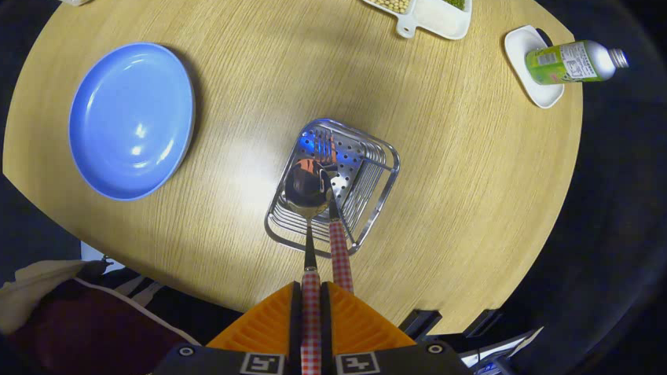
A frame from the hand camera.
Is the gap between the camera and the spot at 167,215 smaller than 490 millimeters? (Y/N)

Y

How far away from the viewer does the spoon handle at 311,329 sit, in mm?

Estimated at 105 millimeters.

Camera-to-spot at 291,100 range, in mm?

Maybe 251 millimeters.

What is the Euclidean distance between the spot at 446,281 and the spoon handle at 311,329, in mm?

About 280 millimeters apart.

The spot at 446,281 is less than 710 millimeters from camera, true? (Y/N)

Y

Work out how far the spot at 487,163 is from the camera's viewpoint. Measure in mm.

Its depth is about 284 millimeters.

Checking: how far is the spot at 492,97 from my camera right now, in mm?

The camera is 269 millimeters from the spot at 492,97.

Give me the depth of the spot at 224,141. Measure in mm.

Its depth is about 253 millimeters.

